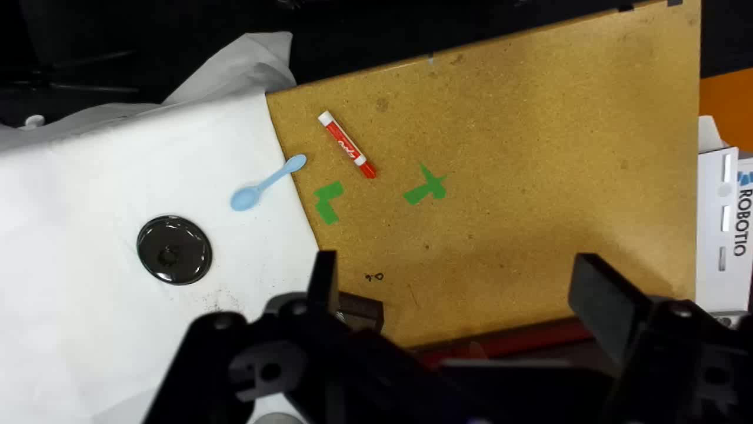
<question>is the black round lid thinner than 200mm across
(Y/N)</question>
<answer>Y</answer>
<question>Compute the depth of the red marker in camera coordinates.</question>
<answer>around 628mm</answer>
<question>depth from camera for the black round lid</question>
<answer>around 702mm</answer>
